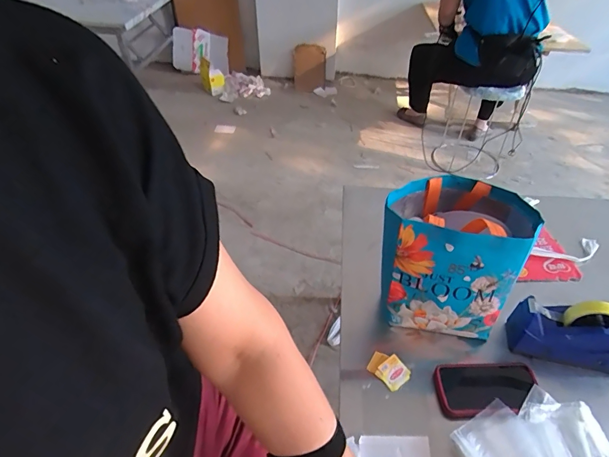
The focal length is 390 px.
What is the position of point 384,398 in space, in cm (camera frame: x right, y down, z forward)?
(13.5, 28.2, 63.0)

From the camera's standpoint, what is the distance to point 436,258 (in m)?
0.595

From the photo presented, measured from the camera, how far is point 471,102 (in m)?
2.502

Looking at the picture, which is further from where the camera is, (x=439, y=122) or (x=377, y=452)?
(x=439, y=122)

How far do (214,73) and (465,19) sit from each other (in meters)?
1.638

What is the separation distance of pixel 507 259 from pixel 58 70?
0.574 meters

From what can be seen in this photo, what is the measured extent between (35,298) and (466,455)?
0.578 metres

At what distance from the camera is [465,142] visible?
226.1cm

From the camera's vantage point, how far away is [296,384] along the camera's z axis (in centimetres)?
36.3

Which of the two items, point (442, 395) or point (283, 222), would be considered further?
point (283, 222)

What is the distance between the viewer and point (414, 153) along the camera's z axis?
228.6 cm

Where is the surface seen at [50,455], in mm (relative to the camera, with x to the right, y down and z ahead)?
(-123, 111, 205)

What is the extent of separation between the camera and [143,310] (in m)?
0.258

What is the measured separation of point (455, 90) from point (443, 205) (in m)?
2.213

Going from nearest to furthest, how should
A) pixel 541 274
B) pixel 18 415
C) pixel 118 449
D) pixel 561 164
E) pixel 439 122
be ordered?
pixel 18 415, pixel 118 449, pixel 541 274, pixel 561 164, pixel 439 122

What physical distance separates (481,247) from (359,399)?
315 millimetres

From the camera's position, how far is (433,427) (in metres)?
0.601

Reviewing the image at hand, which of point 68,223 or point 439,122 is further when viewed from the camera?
point 439,122

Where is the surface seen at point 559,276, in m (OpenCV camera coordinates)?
(0.579, 0.109, 0.822)

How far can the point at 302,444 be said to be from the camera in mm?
351

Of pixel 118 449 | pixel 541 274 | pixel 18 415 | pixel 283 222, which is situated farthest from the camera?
pixel 283 222

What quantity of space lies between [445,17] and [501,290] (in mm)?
1461

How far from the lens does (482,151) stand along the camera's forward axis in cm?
209.9
